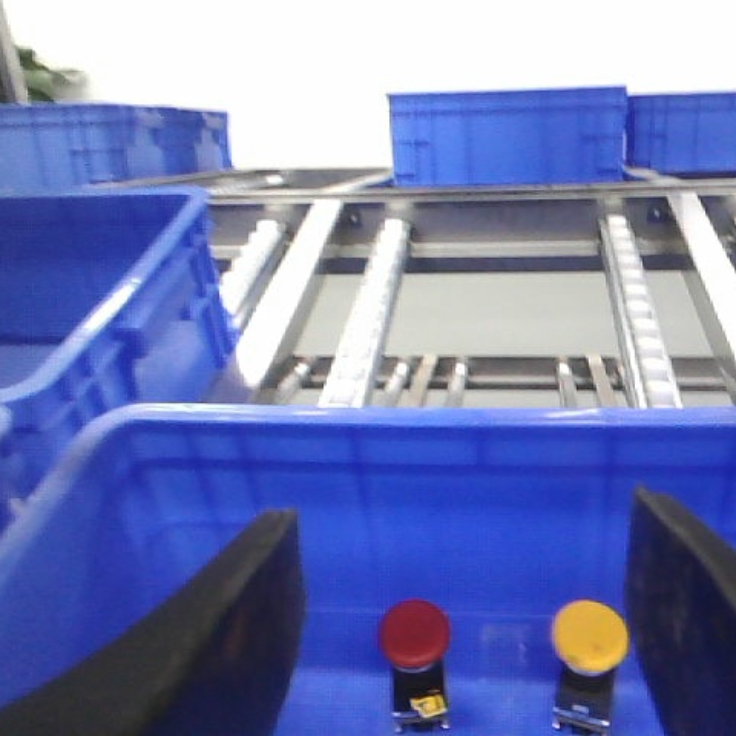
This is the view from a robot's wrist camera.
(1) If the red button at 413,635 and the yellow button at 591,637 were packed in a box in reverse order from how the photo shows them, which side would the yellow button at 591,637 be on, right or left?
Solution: left
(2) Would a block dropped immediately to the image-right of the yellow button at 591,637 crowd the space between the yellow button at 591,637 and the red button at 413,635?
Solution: no
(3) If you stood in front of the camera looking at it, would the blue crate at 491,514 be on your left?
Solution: yes
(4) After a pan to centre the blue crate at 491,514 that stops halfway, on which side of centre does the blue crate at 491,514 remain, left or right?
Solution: right
